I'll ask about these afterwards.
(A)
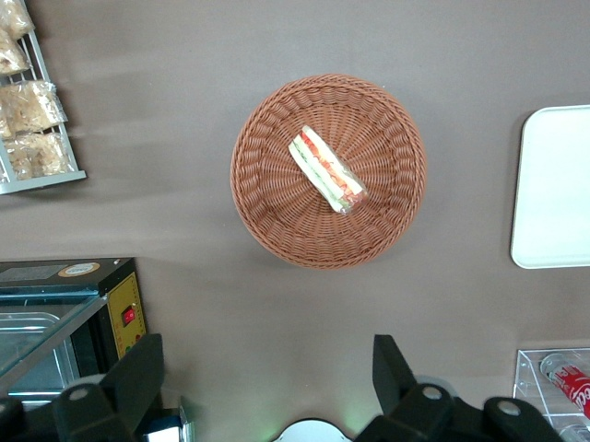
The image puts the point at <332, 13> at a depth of 53.1 cm.
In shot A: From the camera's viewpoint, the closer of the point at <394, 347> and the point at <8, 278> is the point at <394, 347>.
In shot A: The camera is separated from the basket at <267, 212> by 59.5 cm.
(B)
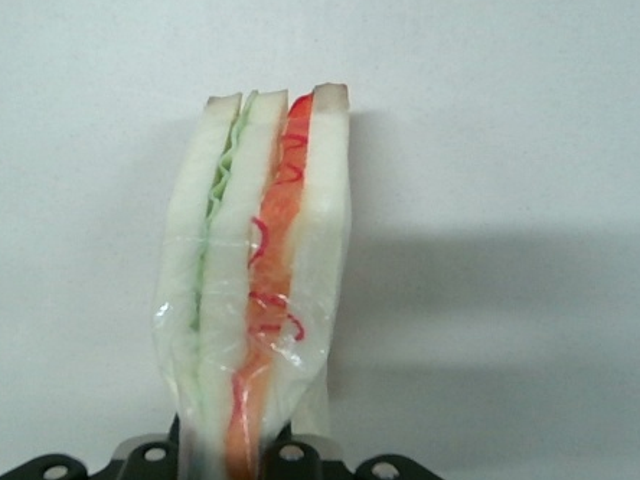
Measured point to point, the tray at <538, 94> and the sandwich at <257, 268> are 14.0 cm apart.
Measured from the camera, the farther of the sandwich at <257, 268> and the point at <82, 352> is the point at <82, 352>.
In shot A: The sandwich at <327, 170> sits 49.1 cm from the camera.
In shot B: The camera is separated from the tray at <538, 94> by 21.5 cm.
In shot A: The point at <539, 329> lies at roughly 64.9 cm from the camera.
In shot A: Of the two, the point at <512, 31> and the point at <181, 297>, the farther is the point at <181, 297>.
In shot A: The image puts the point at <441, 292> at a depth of 63.8 cm.
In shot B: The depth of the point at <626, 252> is 22.4 cm.
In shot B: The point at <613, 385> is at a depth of 23.2 cm.
